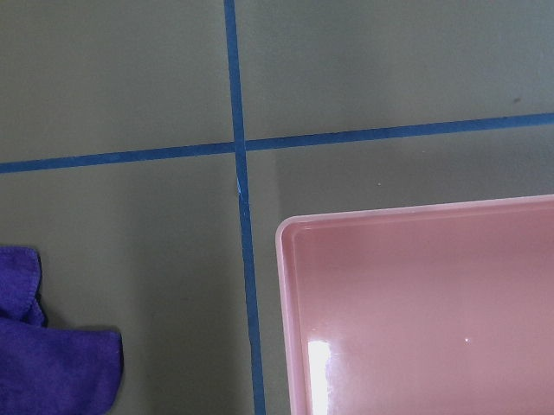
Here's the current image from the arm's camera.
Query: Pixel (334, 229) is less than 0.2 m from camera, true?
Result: no
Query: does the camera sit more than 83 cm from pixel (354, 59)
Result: no
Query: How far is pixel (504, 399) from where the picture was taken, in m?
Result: ~0.356 m
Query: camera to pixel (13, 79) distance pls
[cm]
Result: ~39.2 cm
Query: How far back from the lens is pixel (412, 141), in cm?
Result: ~37.3 cm
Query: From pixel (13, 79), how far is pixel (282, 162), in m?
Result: ~0.278 m
